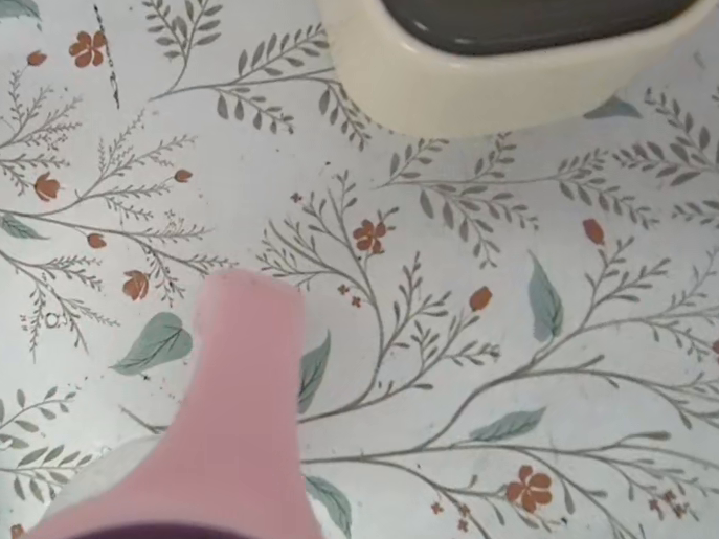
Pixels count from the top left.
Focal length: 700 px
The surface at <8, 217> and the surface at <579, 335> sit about 23 cm from each other.
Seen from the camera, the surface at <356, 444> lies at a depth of 28 cm.
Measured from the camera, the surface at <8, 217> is 27 cm away.
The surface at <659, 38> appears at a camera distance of 25 cm.
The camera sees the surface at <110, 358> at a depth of 27 cm.
